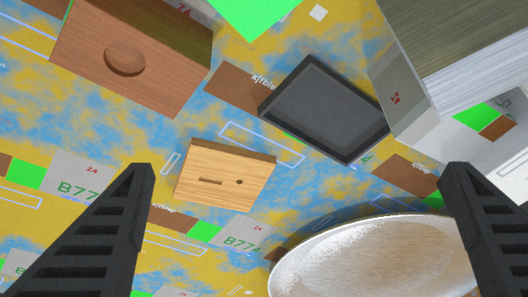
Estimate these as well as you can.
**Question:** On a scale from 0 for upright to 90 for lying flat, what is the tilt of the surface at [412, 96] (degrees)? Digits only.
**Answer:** 0

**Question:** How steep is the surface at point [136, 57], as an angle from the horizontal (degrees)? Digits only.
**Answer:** 0

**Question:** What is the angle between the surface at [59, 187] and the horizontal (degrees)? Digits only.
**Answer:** 0

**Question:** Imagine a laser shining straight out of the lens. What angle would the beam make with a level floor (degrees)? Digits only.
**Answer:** 45

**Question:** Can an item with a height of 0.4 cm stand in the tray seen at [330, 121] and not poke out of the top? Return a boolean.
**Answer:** true

